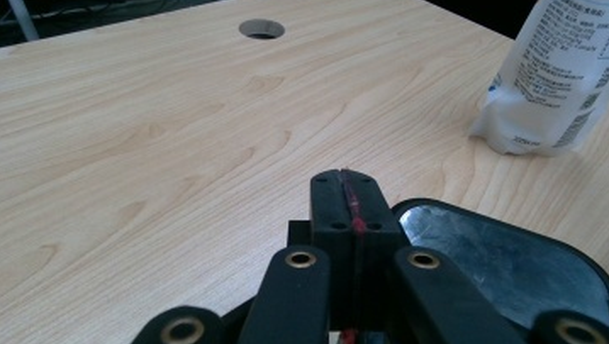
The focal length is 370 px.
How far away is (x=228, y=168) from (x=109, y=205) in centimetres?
7.6

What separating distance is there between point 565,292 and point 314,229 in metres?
0.062

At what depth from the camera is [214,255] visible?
0.202 metres

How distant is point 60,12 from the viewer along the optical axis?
4.726 ft

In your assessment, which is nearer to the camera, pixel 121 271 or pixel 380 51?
pixel 121 271

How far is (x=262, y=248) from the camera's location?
20.8 centimetres

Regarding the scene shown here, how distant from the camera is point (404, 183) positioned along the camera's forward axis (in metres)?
0.257

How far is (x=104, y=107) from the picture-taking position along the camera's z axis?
27.9 centimetres

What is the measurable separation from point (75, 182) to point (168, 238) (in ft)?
0.249

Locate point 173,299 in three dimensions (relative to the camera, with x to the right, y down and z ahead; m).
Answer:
(-0.066, 0.064, 0.182)

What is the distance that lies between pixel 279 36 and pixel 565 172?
0.954 ft

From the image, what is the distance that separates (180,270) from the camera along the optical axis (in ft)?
0.634

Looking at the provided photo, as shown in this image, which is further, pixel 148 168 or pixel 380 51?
pixel 380 51

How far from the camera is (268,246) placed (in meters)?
0.210

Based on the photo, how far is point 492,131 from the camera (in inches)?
11.25

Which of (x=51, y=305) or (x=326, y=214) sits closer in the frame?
(x=326, y=214)

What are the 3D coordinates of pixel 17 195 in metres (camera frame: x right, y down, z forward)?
(-0.171, 0.014, 0.215)
